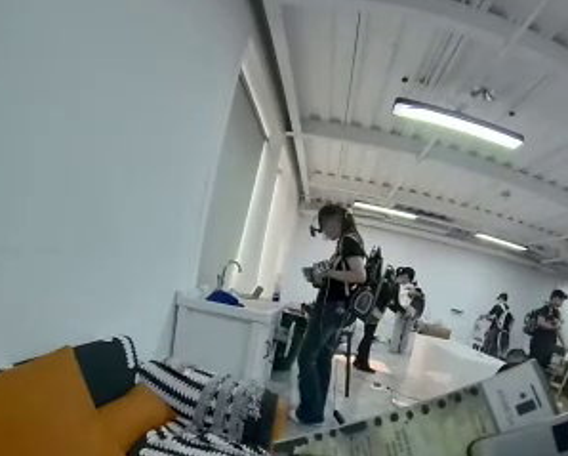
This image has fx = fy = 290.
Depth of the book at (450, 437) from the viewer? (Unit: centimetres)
17.0 centimetres

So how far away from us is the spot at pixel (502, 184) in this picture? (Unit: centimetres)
369.2 centimetres

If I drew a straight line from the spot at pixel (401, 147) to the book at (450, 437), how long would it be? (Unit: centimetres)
365.2 centimetres

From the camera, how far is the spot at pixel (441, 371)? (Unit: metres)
2.811 metres

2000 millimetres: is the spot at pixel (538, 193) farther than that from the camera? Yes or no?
yes

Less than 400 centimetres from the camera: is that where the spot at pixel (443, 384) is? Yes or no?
yes

